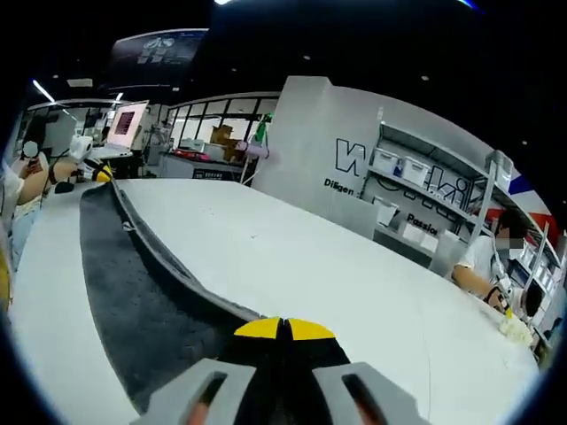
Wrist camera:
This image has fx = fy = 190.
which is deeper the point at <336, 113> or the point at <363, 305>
point at <336, 113>

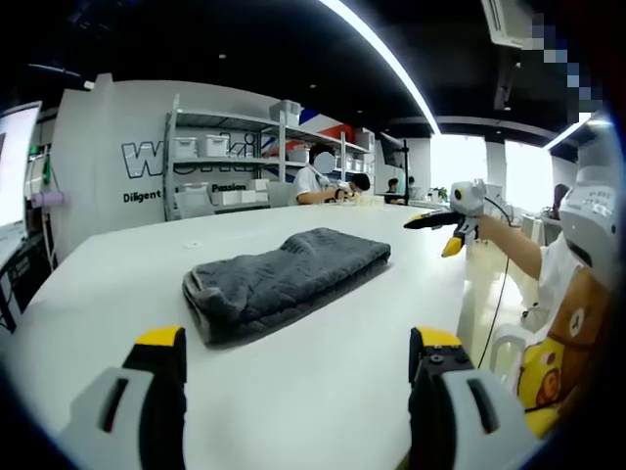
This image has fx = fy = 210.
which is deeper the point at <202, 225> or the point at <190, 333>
point at <202, 225>

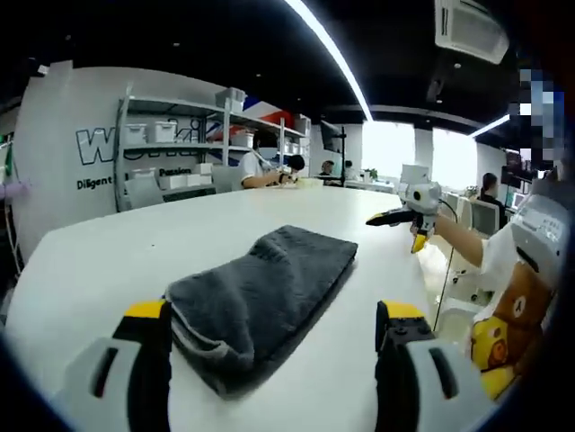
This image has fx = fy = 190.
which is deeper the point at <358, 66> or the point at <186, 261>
point at <358, 66>

